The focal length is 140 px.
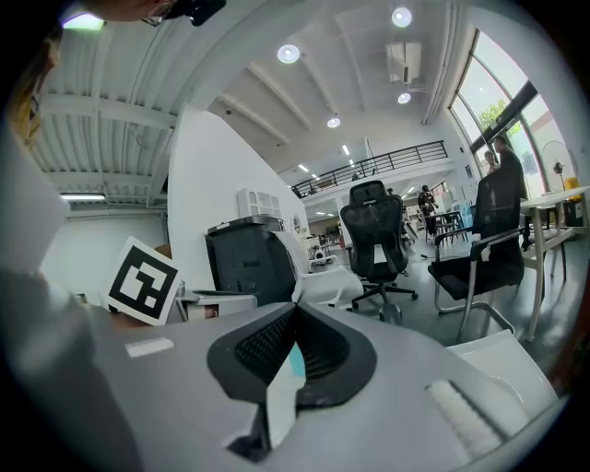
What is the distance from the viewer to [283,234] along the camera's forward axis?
3.452 ft

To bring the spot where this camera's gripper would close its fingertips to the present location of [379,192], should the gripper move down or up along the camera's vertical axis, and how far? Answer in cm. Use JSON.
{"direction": "up", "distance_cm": 37.9}

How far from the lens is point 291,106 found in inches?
158.53

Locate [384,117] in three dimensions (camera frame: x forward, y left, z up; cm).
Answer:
(382.9, -337.7, 444.8)

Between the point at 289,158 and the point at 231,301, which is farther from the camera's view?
the point at 289,158

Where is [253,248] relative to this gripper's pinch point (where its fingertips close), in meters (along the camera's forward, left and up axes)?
(0.817, 0.288, -0.045)

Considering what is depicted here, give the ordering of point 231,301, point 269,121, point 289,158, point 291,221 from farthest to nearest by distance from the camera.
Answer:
point 289,158, point 269,121, point 291,221, point 231,301

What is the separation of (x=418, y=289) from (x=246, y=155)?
3.823m

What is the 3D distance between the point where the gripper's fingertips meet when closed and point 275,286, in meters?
0.885

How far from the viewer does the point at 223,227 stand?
0.912 metres

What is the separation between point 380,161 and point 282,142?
439.6 cm

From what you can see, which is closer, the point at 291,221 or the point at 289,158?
the point at 291,221

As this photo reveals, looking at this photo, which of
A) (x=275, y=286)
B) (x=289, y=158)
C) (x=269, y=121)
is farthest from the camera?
(x=289, y=158)

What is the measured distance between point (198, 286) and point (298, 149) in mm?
6641

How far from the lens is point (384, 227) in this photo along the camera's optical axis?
3.258 feet

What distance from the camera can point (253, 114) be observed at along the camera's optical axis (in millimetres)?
4161

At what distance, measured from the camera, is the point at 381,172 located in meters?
4.242

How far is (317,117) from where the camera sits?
15.422 feet

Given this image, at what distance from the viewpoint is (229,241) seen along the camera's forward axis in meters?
0.959

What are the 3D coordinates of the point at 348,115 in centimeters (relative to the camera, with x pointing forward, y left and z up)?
(439.8, -211.7, 476.7)

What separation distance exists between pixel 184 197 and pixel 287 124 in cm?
608.0

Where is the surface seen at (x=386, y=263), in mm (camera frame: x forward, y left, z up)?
(992, -727, -234)

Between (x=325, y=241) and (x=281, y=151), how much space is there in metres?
4.851

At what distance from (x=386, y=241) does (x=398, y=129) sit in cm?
572.3

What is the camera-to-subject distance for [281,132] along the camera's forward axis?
544.0cm

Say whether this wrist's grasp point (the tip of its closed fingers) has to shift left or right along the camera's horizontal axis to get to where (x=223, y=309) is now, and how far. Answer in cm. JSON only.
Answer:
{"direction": "left", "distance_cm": 8.2}

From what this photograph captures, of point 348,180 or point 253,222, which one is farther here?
point 348,180
